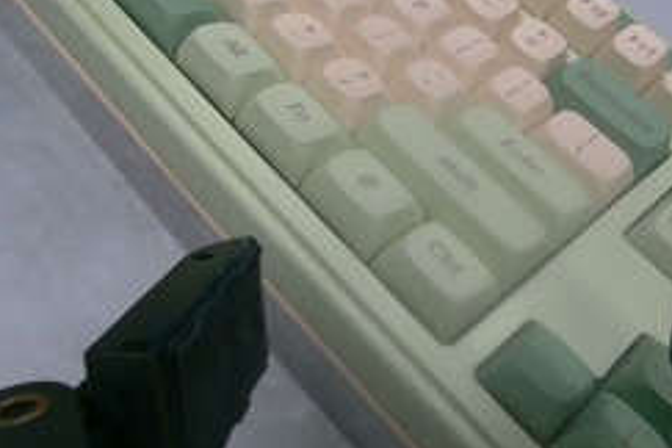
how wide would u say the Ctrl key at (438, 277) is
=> 2.2 centimetres
